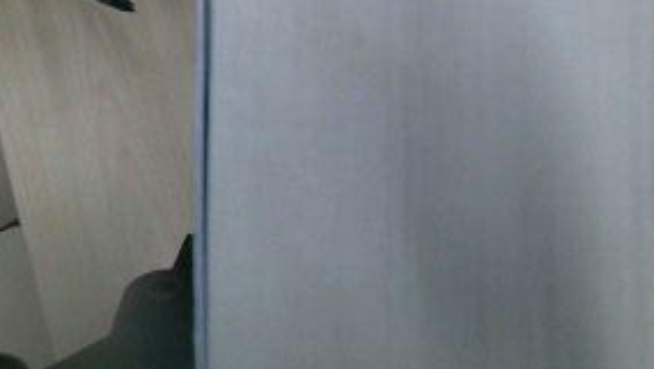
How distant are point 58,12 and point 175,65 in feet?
0.271

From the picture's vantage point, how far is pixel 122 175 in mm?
293

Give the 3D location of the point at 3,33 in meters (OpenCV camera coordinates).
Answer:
(-0.203, -0.095, 0.296)

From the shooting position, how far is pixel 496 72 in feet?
0.203

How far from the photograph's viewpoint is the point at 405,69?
6.2 centimetres

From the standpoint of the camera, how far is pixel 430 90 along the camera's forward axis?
0.062 meters

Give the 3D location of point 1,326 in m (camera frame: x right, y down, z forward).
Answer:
(-0.237, 0.103, 0.344)

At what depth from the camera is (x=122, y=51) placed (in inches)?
11.77

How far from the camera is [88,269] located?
0.289 metres

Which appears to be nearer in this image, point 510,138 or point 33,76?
point 510,138

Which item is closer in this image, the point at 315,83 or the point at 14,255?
the point at 315,83

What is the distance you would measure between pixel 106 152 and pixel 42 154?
0.131 ft

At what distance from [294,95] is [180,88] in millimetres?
256

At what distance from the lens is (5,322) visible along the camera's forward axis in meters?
0.346

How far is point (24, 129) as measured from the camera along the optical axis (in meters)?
0.292

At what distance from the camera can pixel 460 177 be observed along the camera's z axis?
6.2 centimetres

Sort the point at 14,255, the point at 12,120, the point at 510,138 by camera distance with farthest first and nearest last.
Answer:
the point at 14,255, the point at 12,120, the point at 510,138

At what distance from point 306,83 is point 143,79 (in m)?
0.266

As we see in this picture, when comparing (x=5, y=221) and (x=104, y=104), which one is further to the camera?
(x=5, y=221)

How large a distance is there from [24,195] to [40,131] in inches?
1.59

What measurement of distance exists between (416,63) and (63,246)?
11.35 inches

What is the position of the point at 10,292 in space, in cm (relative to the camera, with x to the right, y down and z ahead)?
(-24.0, 8.2, 35.9)

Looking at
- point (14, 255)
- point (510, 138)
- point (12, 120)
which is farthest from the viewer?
point (14, 255)
